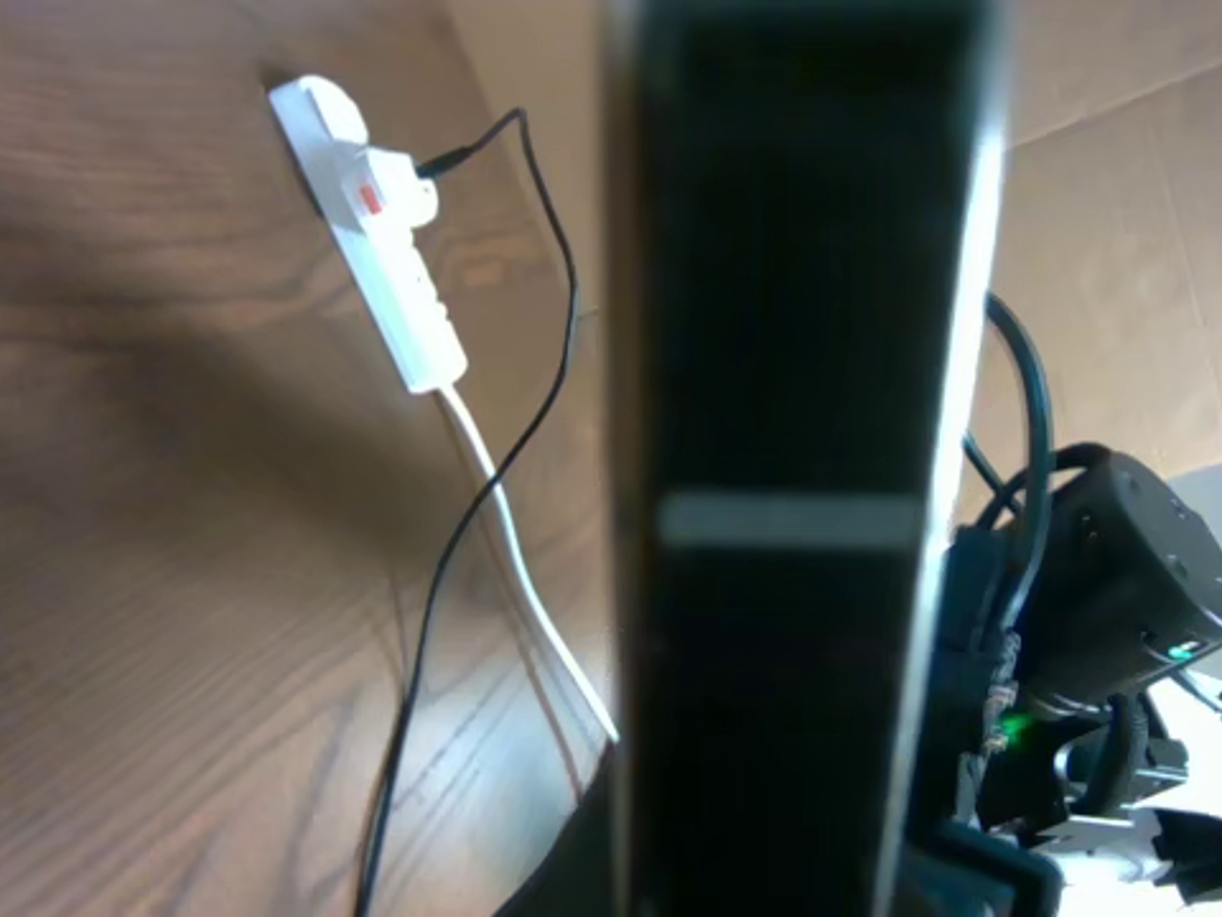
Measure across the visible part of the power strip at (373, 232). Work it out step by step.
True size ≈ 6.8 cm
Edges: (339, 249), (435, 202)
Size in the image = √((435 − 339)² + (249 − 202)²) = 107 px
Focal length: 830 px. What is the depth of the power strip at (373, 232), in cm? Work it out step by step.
Distance from the camera = focal length × true size / size in the image = 830 × 6.8 / 107 = 52.7 cm
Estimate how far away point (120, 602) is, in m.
0.307
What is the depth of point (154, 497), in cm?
33.8
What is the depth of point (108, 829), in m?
0.275
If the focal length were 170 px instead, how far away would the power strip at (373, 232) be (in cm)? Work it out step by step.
Distance from the camera = focal length × true size / size in the image = 170 × 6.8 / 107 = 10.8 cm
